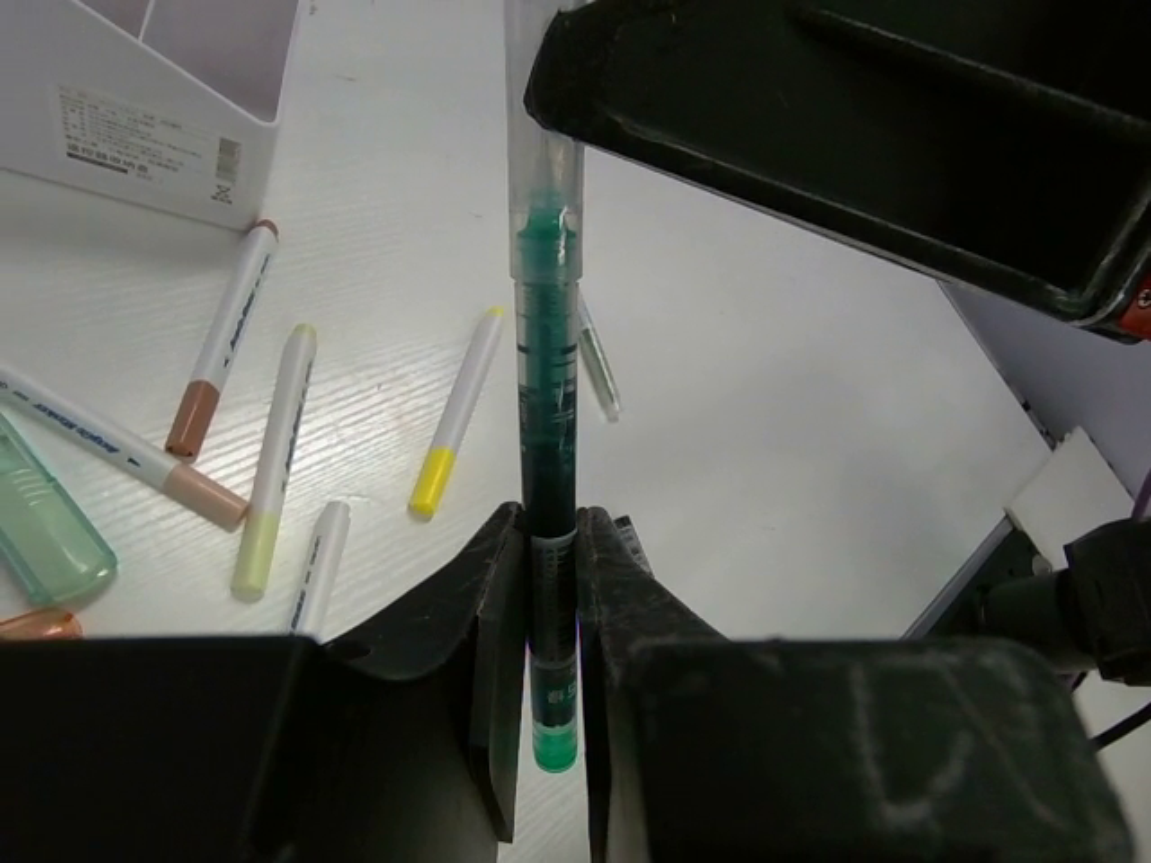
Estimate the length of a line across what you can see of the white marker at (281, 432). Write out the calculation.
Physical size ~ 12.4 cm
Opposite edges: (246, 599), (305, 325)
Size in the image = sqrt((305 - 246)**2 + (599 - 325)**2) = 280 px
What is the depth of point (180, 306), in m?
0.31
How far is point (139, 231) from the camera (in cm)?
31.0
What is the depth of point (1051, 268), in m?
0.09
